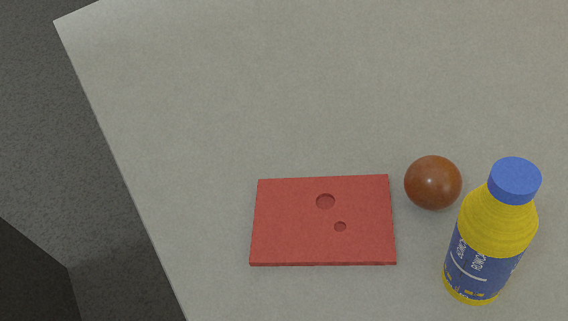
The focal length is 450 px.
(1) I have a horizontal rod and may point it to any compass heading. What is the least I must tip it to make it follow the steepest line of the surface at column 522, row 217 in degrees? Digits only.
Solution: 68
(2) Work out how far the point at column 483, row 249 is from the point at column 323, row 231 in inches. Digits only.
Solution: 7
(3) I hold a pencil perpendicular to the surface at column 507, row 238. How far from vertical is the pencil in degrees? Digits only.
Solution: 68
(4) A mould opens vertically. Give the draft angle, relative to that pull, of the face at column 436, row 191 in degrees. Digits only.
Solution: 39
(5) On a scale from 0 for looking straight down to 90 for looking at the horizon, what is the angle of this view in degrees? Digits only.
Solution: 38
